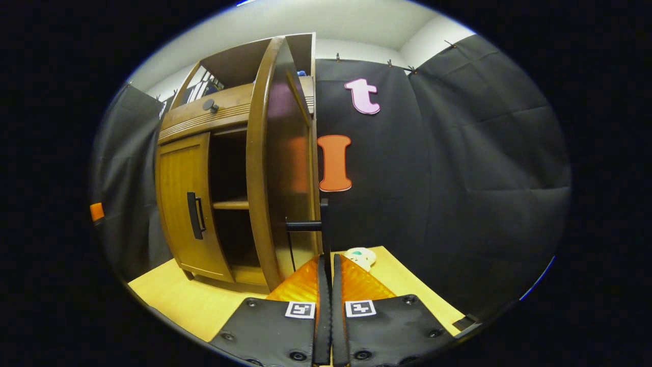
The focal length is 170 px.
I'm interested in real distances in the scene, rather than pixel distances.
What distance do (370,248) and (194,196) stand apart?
2.845ft

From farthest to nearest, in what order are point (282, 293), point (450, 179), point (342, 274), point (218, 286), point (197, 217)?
point (450, 179), point (218, 286), point (197, 217), point (342, 274), point (282, 293)

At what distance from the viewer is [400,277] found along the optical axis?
1.630 ft

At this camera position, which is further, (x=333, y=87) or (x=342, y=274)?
(x=333, y=87)

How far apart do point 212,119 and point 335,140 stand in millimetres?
586

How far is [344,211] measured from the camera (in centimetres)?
82.7

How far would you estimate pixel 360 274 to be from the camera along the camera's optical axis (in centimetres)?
9.6

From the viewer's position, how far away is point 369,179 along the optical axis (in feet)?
2.712

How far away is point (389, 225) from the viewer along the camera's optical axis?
84.9 centimetres

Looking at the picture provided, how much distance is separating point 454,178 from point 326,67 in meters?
1.092

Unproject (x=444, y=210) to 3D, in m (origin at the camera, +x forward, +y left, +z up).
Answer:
(0.740, -0.664, -0.147)

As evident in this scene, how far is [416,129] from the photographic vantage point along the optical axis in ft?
2.715

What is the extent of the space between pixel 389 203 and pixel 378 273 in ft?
1.435

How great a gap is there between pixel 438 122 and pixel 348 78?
637 millimetres

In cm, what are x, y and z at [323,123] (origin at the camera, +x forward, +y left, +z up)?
(78.7, 2.0, 37.8)

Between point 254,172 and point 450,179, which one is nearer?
point 254,172

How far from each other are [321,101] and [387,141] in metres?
0.447

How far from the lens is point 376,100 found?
816mm

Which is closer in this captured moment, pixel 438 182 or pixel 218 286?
pixel 218 286

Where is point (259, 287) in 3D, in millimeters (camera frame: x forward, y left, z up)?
(454, 249, -419)

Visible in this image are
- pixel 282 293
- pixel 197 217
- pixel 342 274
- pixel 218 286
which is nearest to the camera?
pixel 282 293

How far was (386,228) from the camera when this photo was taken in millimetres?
850

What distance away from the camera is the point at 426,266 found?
781 mm
